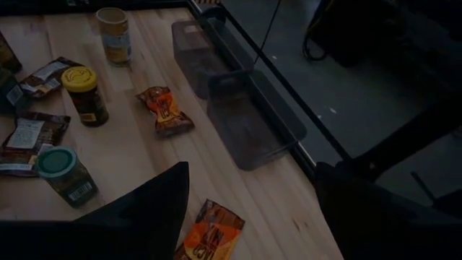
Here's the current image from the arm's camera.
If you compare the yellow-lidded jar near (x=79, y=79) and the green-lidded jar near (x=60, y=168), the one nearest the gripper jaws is the green-lidded jar.
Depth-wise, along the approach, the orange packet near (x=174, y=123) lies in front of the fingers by 0.35 metres.
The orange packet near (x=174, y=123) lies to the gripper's left.
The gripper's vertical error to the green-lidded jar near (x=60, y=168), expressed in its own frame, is 0.09 metres down.
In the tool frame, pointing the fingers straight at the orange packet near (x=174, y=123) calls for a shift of 0.13 metres left and 0.09 metres down.
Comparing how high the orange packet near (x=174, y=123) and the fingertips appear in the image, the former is higher.
